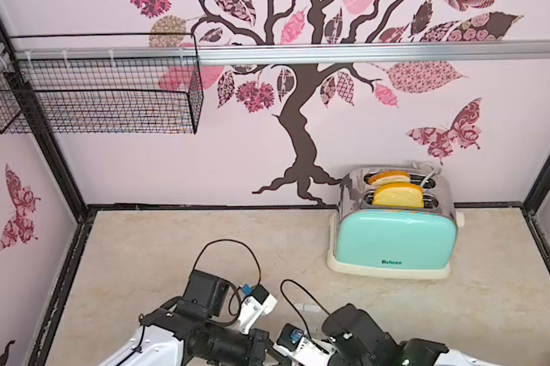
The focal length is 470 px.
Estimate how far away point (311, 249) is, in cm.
114.3
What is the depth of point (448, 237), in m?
0.992
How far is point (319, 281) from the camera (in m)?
1.093
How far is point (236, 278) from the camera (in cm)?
109.4
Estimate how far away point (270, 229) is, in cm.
119.6
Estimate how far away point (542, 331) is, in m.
1.001
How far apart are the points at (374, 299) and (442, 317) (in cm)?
14.8
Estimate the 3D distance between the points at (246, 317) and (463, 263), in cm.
59.6
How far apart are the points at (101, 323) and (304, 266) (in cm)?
46.7
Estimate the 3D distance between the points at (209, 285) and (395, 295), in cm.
51.0
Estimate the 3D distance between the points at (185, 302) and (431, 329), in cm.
55.5
